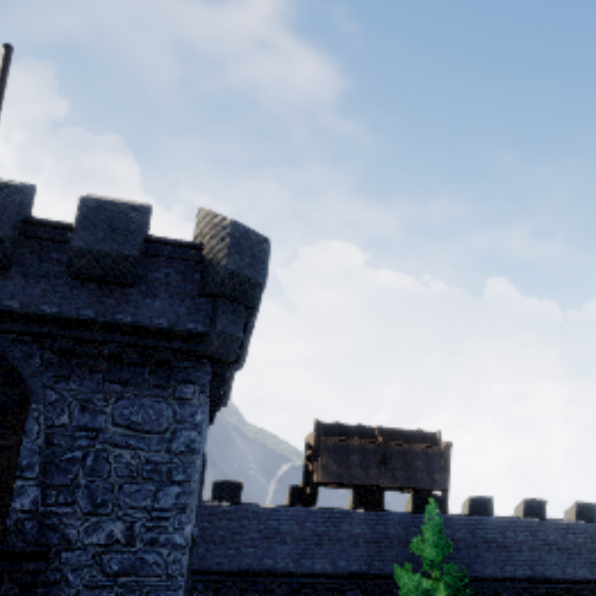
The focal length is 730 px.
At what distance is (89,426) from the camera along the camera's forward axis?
17.4 meters

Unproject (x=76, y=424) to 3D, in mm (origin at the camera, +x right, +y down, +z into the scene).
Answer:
(-4637, 2870, 17356)

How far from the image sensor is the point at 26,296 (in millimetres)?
17492

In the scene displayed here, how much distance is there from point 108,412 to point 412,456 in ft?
61.5

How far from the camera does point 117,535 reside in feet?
55.2

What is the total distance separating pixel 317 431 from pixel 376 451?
3005 mm

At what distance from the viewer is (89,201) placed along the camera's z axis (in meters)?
17.7

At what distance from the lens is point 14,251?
1769 cm

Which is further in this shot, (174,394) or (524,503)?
(524,503)

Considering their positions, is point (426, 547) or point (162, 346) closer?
point (162, 346)

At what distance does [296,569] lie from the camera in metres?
29.8

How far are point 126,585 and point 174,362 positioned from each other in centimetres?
496

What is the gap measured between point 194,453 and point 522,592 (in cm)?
2023

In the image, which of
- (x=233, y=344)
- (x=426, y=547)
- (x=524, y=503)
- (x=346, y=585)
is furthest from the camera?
(x=524, y=503)

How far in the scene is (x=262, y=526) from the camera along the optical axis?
3016cm

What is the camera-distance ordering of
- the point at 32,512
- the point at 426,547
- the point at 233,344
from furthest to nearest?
the point at 426,547
the point at 233,344
the point at 32,512

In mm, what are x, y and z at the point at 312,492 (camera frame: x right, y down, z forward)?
(815, 8488, 31530)

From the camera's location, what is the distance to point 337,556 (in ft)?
98.8

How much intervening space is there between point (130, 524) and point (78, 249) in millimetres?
6114

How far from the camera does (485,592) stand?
3071 cm

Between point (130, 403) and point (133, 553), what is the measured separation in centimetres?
329

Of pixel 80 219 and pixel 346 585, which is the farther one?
pixel 346 585

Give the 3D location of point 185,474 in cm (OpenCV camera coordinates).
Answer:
(-239, 409, 1733)
